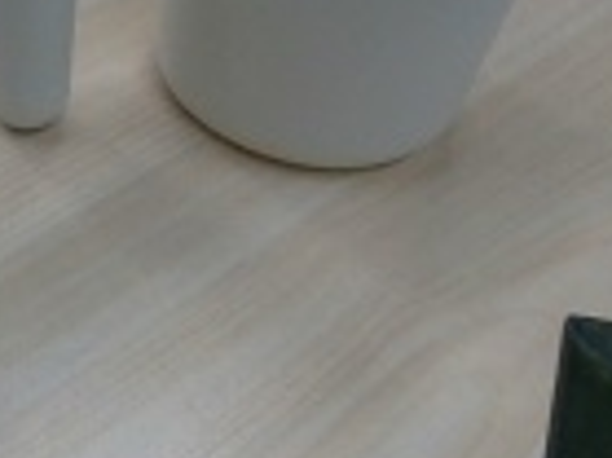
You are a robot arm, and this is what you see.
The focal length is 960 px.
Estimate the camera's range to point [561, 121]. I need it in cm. approx. 24.5 cm
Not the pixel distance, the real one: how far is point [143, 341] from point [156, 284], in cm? approx. 1.4 cm
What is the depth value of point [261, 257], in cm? approx. 18.6 cm
